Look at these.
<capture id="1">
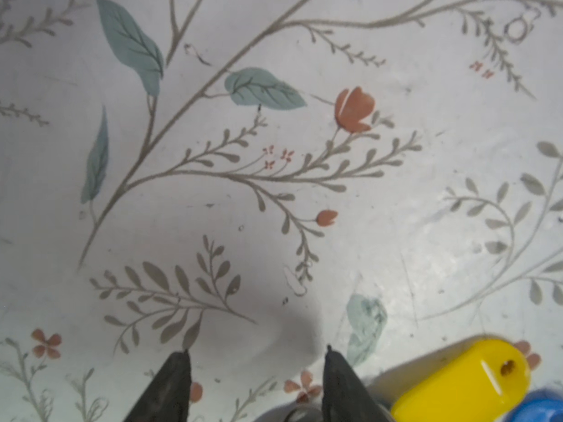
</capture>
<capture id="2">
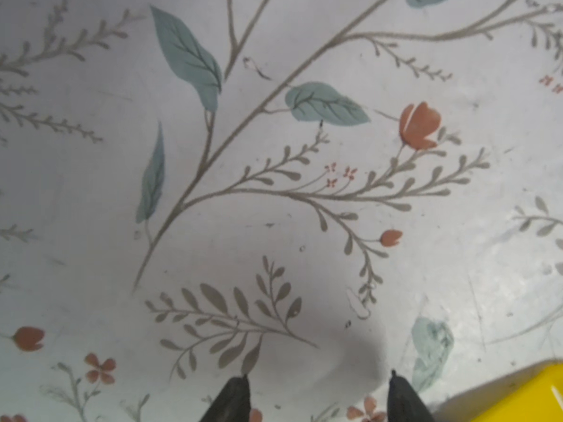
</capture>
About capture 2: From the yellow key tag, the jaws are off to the left as seen in the photo.
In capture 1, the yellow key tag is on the right.
